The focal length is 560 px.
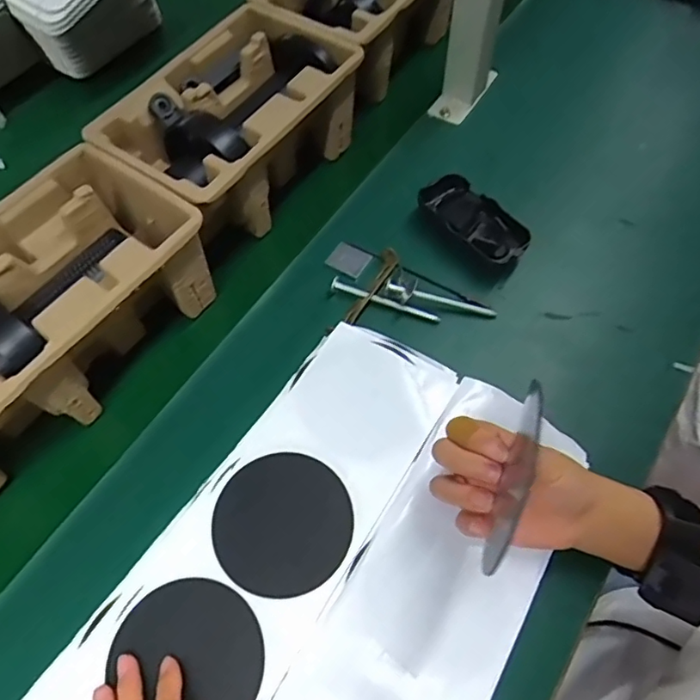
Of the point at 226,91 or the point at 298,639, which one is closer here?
the point at 298,639

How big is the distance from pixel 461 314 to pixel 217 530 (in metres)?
0.264

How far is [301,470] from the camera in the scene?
40.1 centimetres

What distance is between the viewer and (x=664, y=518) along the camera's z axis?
14.33 inches

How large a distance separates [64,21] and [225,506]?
1.819 feet

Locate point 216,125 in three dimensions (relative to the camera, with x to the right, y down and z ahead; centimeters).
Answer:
(-11.5, -19.2, 48.0)

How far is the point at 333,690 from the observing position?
0.344 m

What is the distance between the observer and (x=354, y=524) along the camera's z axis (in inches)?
15.10

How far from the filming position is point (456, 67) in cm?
57.5

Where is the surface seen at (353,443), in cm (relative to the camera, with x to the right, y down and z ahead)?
(0.3, 6.8, 40.9)

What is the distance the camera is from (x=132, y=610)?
360 millimetres

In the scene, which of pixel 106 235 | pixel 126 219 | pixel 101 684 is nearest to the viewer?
pixel 101 684

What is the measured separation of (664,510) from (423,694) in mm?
194

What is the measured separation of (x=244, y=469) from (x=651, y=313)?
0.862 metres

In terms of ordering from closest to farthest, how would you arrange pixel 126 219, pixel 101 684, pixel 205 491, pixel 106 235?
1. pixel 101 684
2. pixel 205 491
3. pixel 106 235
4. pixel 126 219

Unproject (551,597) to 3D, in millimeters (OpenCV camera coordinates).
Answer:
(136, 167, 378)

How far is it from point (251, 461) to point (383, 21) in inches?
16.79

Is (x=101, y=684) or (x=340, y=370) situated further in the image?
(x=340, y=370)

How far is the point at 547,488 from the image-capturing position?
33.8 cm

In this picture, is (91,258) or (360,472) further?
(91,258)

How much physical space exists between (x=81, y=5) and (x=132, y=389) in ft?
1.412

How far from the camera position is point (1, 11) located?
1.967ft

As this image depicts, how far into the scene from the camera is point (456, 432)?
1.121 feet
